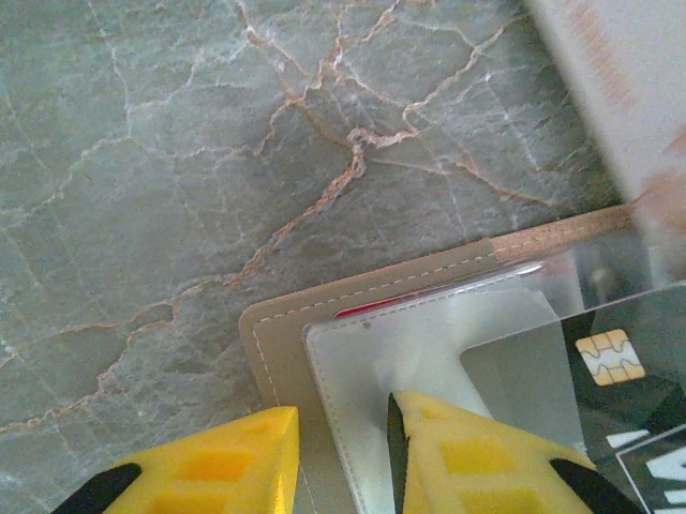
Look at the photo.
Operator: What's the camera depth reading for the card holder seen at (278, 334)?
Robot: Around 9.6 centimeters
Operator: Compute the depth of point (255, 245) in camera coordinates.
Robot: Around 9.1 centimeters
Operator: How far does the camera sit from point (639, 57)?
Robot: Around 8.7 centimeters
